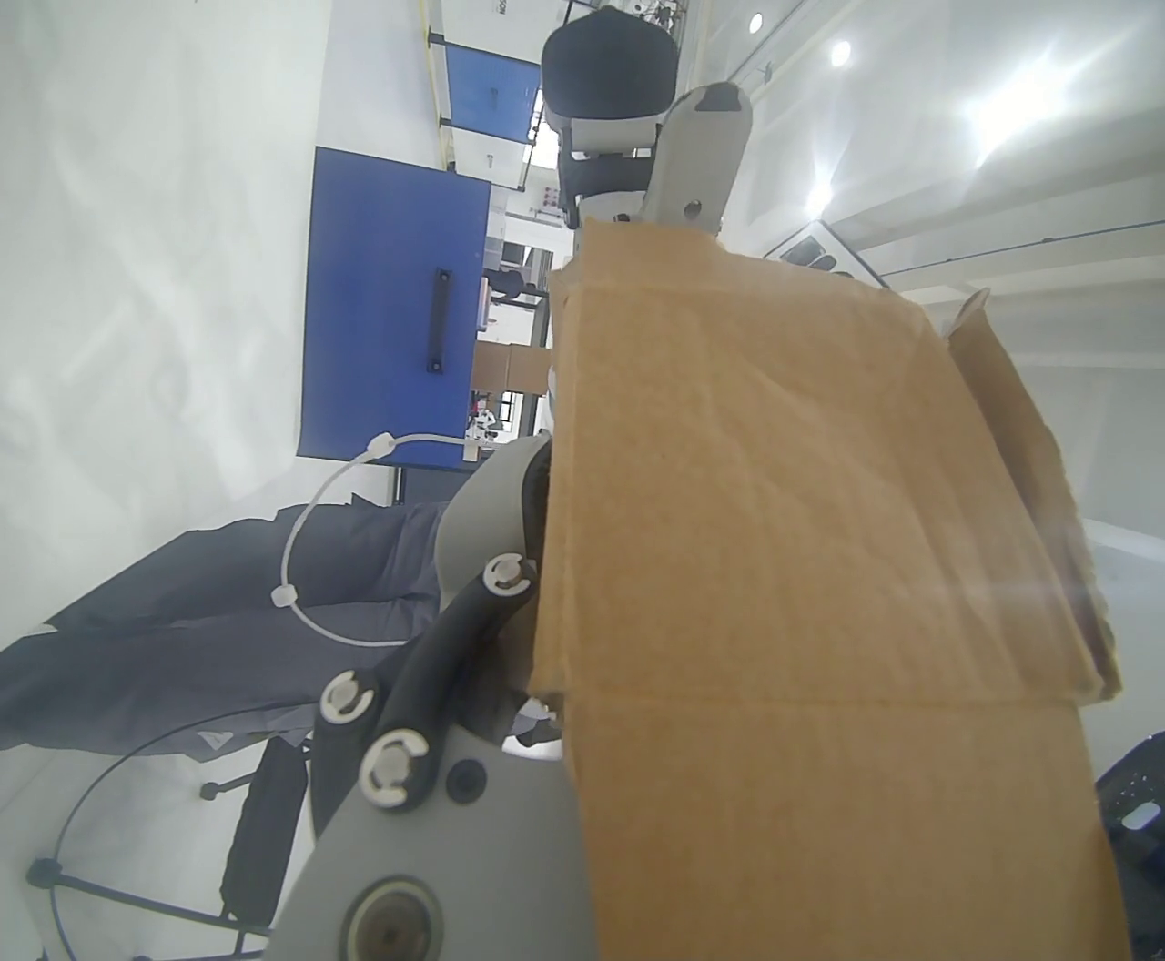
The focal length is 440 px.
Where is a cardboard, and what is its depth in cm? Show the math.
Position in the image: (520, 369)
Edge pixels: (509, 390), (514, 344)
Span in the image = sqrt((514 - 509)^2 + (390 - 344)^2) = 46 px
Real span: about 7.9 cm
Depth = focal length * real span / span in the image = 440 * 7.9 / 46 = 75.6 cm
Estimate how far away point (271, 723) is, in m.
0.557
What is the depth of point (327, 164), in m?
0.522
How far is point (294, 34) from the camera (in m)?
0.349
